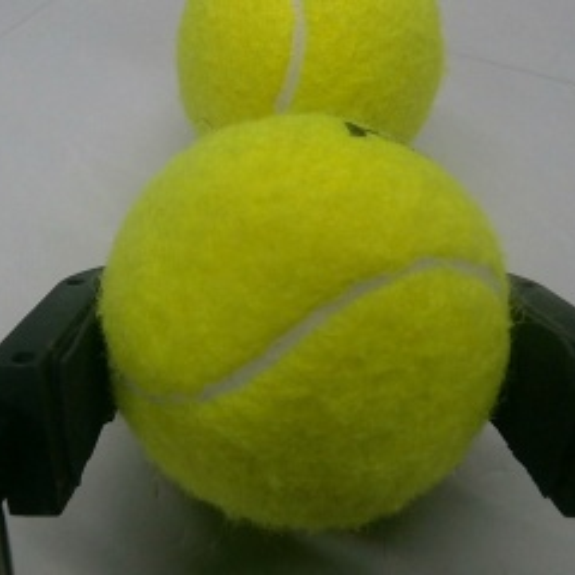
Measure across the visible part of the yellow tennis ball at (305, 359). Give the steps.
Physical size ≈ 5.2 cm
Endpoints: (305, 116), (305, 528)
Size in pixels = 528 - 116 = 412 px
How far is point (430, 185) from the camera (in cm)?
5.9
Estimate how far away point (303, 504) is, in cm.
6.3
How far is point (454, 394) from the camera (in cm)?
6.0
